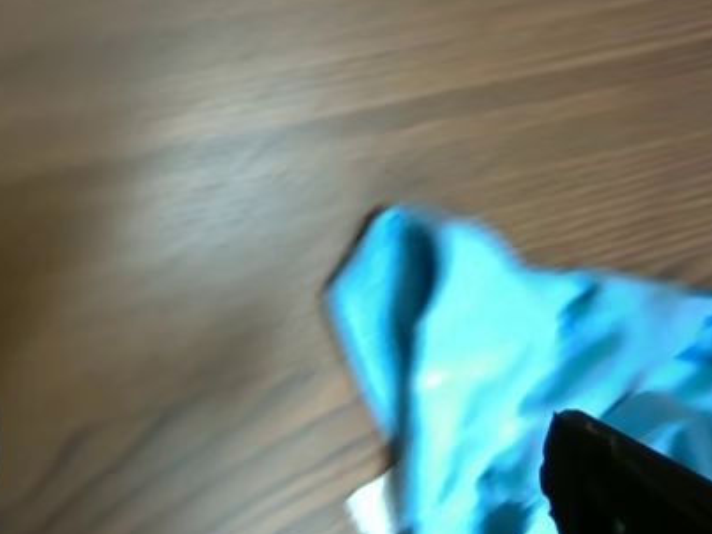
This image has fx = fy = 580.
end effector lateral offset to the white tag near (371,508) (cm; positive means right) ... 3.9
the white tag near (371,508) vert. offset from the tool axis, wrist cam (cm; use signs: + is up) ... -12.6
fingertip plane to the white tag near (371,508) (cm) ... 8.3
